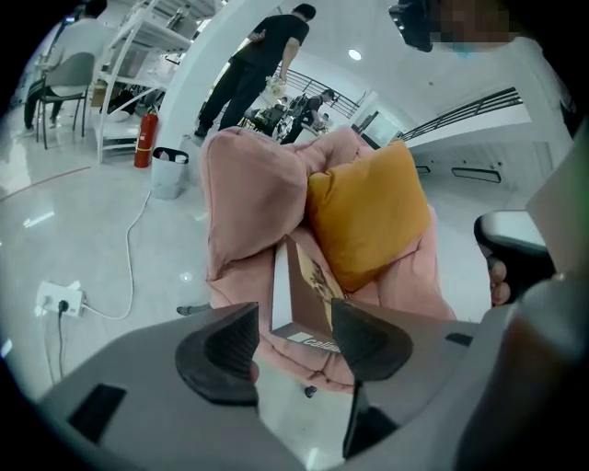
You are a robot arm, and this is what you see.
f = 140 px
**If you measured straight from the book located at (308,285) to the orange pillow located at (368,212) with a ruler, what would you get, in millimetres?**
263 millimetres

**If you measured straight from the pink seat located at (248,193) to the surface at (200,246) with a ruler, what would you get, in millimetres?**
723 millimetres

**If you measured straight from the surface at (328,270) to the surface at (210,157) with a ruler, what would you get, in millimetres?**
376 millimetres

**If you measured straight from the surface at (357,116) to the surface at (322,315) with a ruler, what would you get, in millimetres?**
2954 millimetres

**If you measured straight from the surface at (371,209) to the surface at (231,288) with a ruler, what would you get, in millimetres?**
361 millimetres

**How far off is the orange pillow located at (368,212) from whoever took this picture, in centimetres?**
34.2 centimetres

